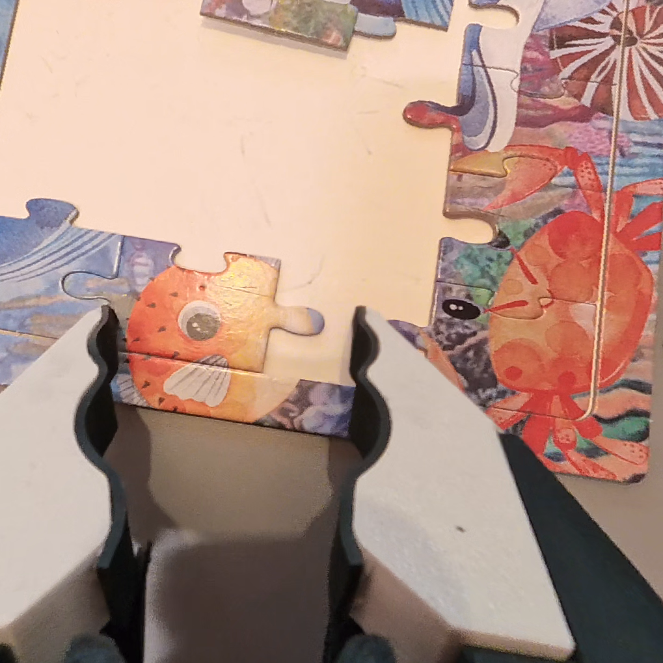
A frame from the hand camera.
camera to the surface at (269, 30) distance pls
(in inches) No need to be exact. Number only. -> 7
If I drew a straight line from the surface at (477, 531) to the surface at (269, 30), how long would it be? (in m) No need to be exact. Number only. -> 0.16
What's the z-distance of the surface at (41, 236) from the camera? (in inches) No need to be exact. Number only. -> 6
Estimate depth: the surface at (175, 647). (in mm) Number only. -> 132
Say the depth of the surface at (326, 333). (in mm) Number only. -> 155
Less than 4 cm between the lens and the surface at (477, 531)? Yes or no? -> No
